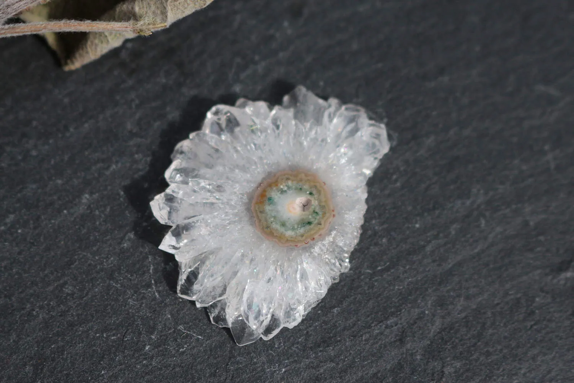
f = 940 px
[request] How wide is the crystal flower slice, for grasping purposes? [centimetres] Use a full sentence.
[reply] The crystal flower slice is approximately 3.8 centimeters in width.
